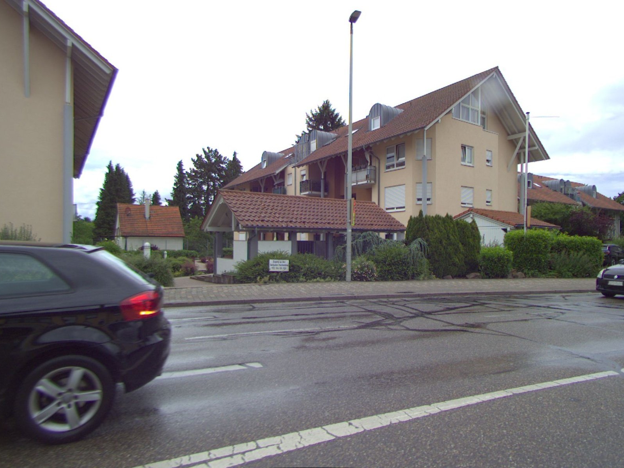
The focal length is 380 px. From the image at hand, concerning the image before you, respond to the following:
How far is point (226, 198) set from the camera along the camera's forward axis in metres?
15.2

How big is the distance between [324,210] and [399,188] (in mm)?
10473

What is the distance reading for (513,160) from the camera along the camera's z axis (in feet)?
102

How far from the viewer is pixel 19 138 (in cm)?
1483

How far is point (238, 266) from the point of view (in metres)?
13.4

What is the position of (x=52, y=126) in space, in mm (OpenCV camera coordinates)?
(-10330, -4115, 15417)

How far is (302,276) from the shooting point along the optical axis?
1340 cm

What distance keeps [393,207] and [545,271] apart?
11.1 metres

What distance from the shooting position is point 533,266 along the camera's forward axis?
16.6 meters

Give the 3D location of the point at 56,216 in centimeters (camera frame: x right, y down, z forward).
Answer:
(-1021, -69, 1547)

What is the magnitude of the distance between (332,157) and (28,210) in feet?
78.1

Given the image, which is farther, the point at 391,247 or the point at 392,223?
the point at 392,223

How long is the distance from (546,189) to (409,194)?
37134 mm

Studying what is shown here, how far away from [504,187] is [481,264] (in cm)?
1720

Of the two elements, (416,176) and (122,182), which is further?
(122,182)

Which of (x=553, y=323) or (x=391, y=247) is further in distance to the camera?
(x=391, y=247)

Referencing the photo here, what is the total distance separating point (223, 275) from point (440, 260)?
29.3 feet

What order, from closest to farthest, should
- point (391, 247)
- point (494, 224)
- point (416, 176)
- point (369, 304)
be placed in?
point (369, 304)
point (391, 247)
point (494, 224)
point (416, 176)

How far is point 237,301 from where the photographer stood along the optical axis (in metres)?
9.35

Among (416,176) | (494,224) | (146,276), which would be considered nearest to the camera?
(146,276)

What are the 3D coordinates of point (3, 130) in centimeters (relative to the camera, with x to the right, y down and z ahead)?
(-1159, -371, 1456)

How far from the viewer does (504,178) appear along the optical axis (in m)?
30.4

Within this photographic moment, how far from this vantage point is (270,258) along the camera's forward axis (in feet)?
44.4
